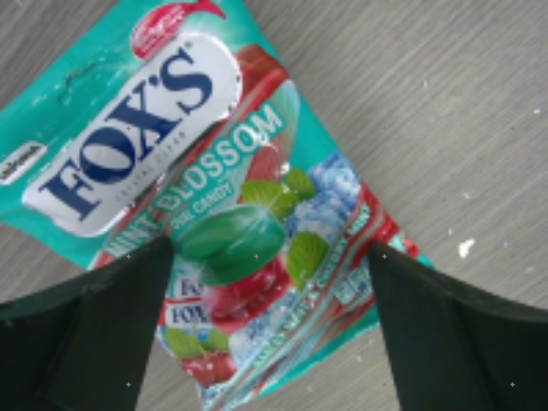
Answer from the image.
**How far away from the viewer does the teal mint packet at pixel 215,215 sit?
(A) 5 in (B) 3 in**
(A)

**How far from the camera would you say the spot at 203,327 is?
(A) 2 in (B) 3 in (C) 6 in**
(C)

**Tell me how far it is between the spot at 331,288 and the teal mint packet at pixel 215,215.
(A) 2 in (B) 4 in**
(A)

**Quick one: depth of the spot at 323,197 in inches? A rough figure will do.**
5 in.

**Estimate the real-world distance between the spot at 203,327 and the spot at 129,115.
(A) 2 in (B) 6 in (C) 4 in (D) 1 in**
(C)

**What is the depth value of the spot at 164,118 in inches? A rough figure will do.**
5 in.

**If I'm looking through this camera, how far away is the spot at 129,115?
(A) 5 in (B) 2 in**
(A)

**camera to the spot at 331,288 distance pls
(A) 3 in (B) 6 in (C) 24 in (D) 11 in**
(B)

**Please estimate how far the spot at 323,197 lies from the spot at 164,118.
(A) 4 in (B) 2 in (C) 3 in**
(C)

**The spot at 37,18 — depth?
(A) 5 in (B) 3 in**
(A)

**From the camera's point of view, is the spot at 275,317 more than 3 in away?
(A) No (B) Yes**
(B)

